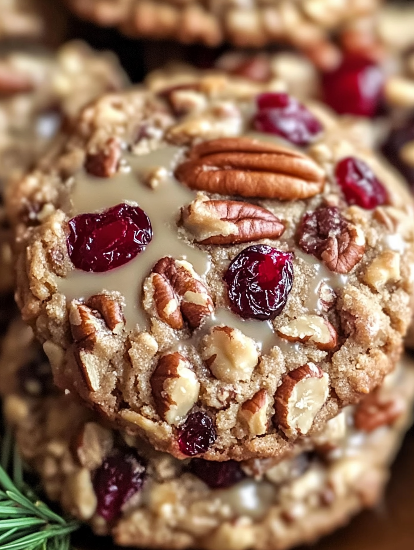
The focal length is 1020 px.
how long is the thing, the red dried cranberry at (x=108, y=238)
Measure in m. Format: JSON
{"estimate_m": 0.017}
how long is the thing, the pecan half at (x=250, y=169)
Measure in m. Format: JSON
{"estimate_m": 0.029}
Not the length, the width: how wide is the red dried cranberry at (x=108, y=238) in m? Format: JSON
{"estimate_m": 0.011}
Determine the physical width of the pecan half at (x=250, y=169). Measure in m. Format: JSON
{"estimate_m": 0.011}
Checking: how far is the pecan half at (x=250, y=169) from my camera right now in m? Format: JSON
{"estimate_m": 0.207}
